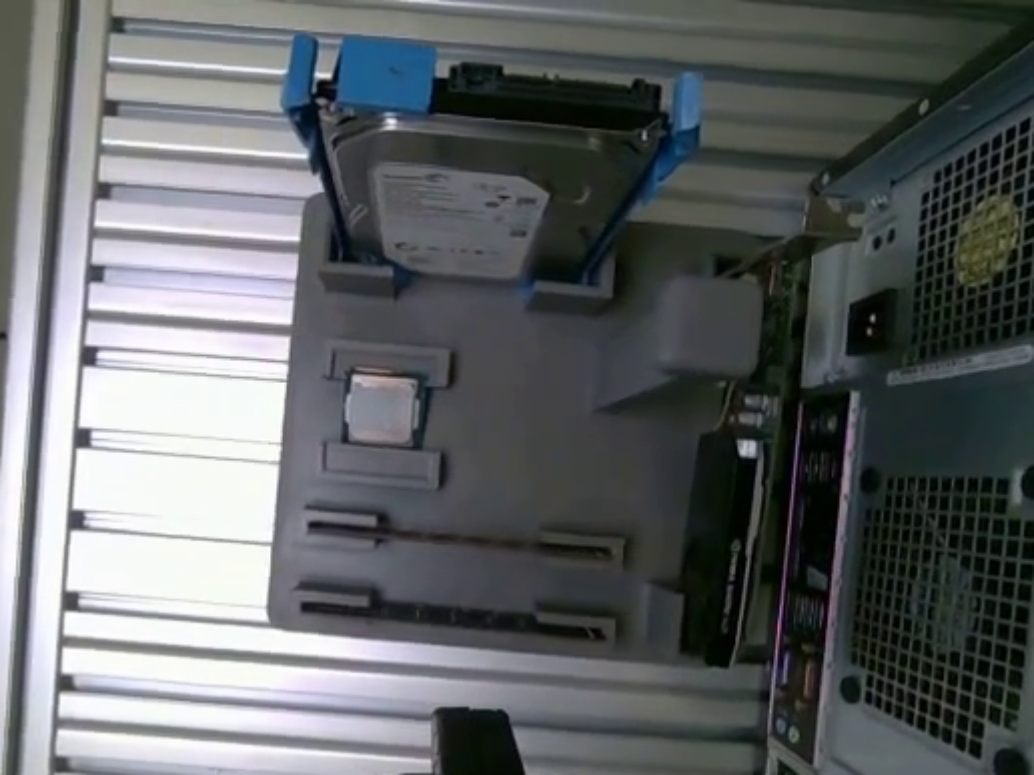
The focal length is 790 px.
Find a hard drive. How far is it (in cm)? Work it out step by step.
Pixel: (467, 191)
Endpoints: (307, 146), (658, 185)
Size in pixels = sqrt((658 - 307)^2 + (185 - 146)^2) = 353 px
Actual size ≈ 11.1 cm
Depth = focal length * actual size / size in pixels = 790 * 11.1 / 353 = 24.8 cm
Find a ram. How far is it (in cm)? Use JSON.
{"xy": [455, 613], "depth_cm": 37.1}
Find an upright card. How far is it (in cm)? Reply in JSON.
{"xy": [724, 571], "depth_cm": 30.2}
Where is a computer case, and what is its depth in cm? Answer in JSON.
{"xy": [948, 579], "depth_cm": 25.9}
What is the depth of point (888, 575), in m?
0.290
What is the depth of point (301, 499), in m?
0.370
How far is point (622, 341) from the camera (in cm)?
32.1
